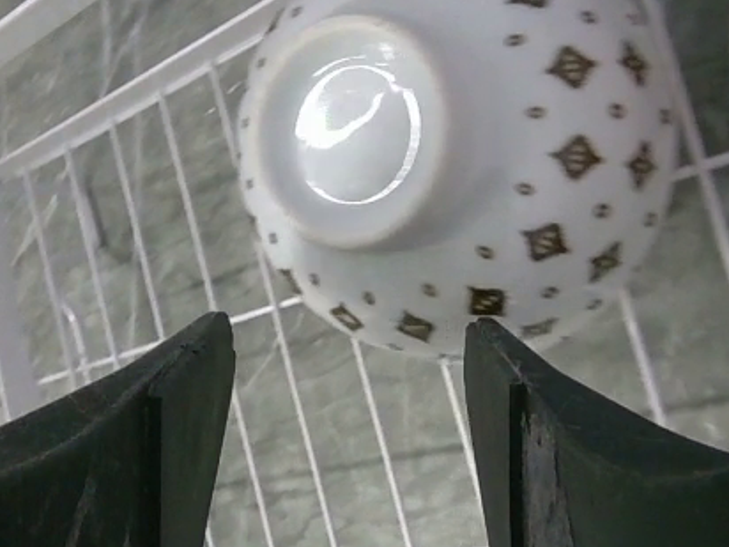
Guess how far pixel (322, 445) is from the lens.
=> 27.8cm
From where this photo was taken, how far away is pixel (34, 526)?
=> 6.5cm
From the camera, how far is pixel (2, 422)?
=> 37.8cm
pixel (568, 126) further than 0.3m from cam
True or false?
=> false
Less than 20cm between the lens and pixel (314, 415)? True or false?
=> false
